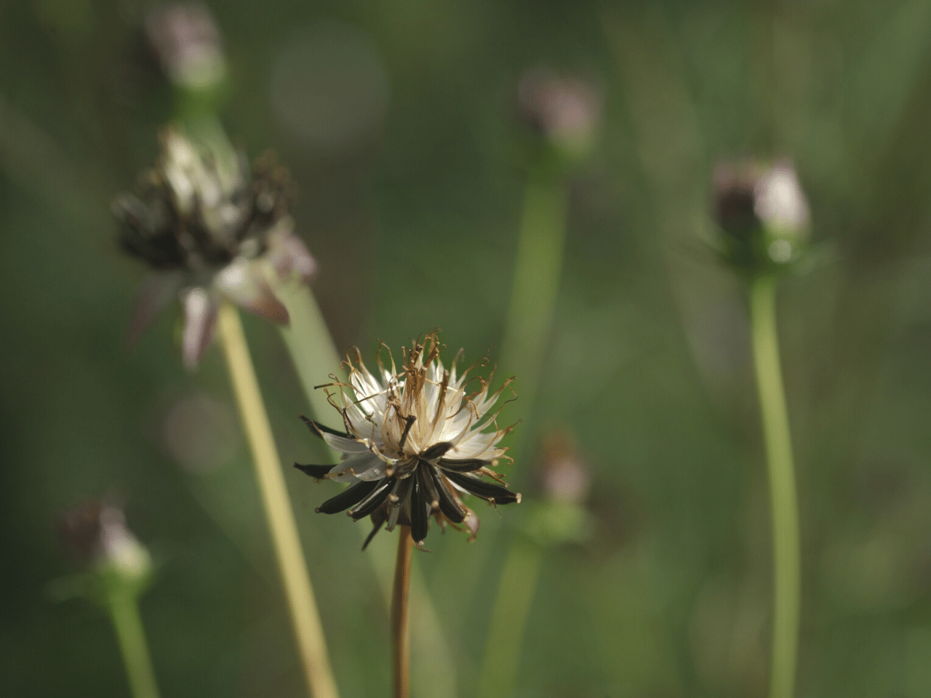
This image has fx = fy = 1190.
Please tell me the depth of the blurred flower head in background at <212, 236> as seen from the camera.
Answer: 0.13 meters
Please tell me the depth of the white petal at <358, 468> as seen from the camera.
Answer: 0.11 meters
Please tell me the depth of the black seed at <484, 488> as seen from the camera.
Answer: 0.10 meters
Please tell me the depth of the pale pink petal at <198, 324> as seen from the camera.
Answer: 0.13 meters
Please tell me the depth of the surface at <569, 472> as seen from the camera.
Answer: 0.18 meters
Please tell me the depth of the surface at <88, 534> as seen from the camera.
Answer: 0.15 meters
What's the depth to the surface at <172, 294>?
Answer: 0.13 meters
